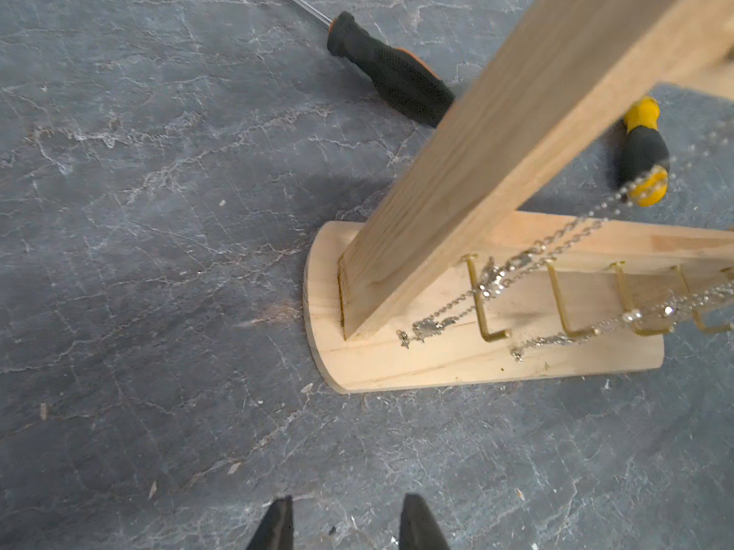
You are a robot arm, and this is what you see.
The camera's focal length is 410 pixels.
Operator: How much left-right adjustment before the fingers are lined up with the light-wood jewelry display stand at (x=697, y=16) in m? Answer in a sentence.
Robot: Compared with the fingertips, the light-wood jewelry display stand at (x=697, y=16) sits off to the side by 0.055 metres right.
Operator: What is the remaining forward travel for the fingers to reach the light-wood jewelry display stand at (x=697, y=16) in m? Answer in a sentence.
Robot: For the fingertips to be even with the light-wood jewelry display stand at (x=697, y=16), the arm must advance 0.013 metres.
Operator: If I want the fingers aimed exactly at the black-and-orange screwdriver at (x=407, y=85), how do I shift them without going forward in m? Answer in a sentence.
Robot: The horizontal and vertical correction to target the black-and-orange screwdriver at (x=407, y=85) is 0.040 metres right and 0.084 metres up.
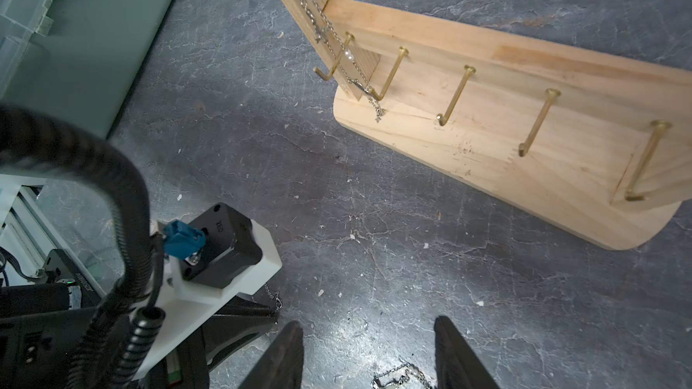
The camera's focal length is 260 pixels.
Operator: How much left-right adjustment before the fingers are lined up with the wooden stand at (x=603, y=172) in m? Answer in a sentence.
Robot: Compared with the fingertips, the wooden stand at (x=603, y=172) sits off to the side by 0.157 metres right.
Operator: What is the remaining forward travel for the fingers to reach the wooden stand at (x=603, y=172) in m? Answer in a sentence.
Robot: For the fingertips to be even with the wooden stand at (x=603, y=172), the arm must advance 0.100 metres.
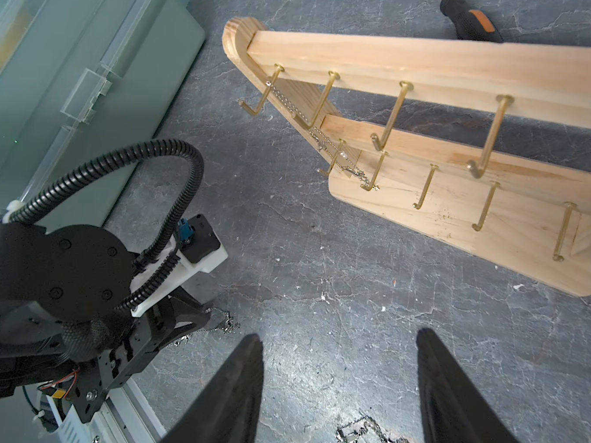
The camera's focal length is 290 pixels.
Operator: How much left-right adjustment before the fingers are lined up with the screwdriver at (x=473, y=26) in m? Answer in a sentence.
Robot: Compared with the fingertips, the screwdriver at (x=473, y=26) sits off to the side by 0.134 metres right.
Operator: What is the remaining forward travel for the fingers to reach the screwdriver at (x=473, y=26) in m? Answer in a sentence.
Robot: For the fingertips to be even with the screwdriver at (x=473, y=26), the arm must advance 0.270 metres.
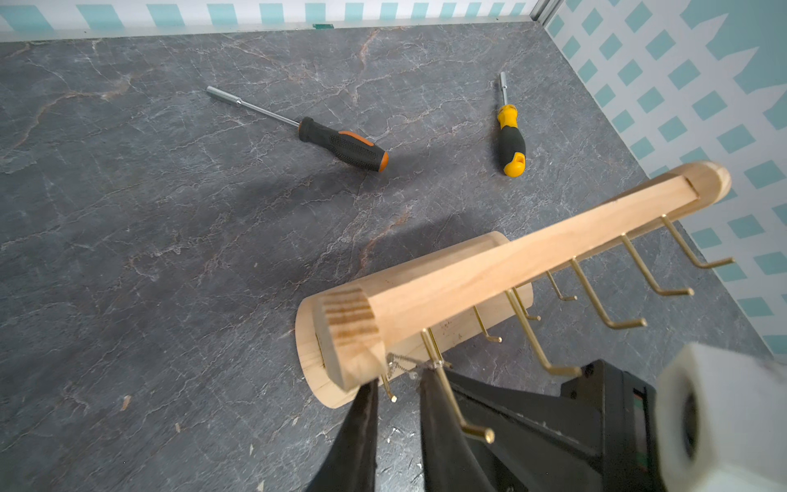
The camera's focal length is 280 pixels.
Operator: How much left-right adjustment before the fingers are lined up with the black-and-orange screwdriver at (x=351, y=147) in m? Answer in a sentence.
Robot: Compared with the fingertips, the black-and-orange screwdriver at (x=351, y=147) sits off to the side by 0.048 metres left.
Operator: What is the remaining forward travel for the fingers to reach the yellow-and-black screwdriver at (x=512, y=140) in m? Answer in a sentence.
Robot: For the fingertips to be even with the yellow-and-black screwdriver at (x=512, y=140), the arm must advance 0.325 metres.
